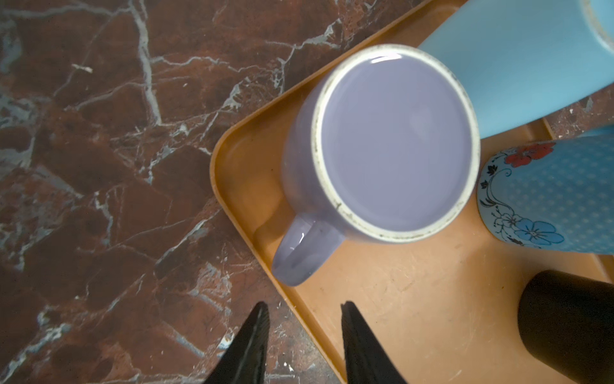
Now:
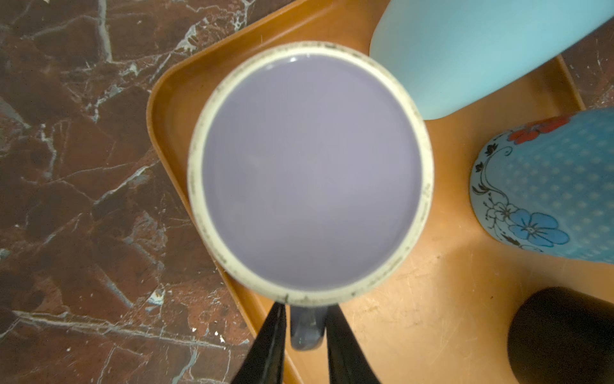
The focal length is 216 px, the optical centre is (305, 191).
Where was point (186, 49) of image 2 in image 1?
[232, 107]
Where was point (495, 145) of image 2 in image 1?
[495, 166]
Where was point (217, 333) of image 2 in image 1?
[286, 364]
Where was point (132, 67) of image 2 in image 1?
[182, 128]
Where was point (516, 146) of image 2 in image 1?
[514, 169]
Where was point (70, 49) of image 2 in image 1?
[118, 116]
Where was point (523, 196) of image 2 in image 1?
[526, 209]
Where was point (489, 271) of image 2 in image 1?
[498, 266]
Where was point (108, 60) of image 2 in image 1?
[158, 123]
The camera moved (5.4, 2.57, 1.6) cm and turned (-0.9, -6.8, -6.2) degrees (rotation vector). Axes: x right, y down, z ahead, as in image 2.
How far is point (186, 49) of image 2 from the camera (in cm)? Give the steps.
Match in image 1: (232, 107)
Lens distortion: small, but non-square pixels can throw off triangulation
Depth: about 14.9 cm
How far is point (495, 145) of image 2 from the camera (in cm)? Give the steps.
Match in image 1: (495, 166)
Lens distortion: small
With the camera's turn undone = (495, 166) rotated by (0.9, 6.8, 6.2) degrees = (548, 184)
Shift in x = 548 - 495 = 53 px
Pixels from centre = 548 - 305 = 243 px
Depth = (focal length * move right - pixels from centre * move ahead) / shift = (216 * 5.4 - 243 * 1.6) / 53 = (1166.4 - 388.8) / 53 = 777.6 / 53 = 14.7 cm
